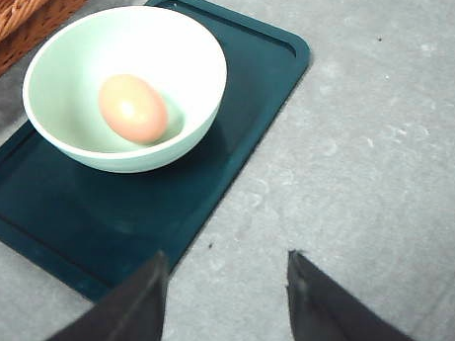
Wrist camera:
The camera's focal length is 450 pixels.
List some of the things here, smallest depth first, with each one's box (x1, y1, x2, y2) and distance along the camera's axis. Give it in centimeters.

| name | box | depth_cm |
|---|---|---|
| brown egg | [99, 74, 168, 144] | 31.3 |
| light green bowl | [23, 6, 227, 173] | 33.3 |

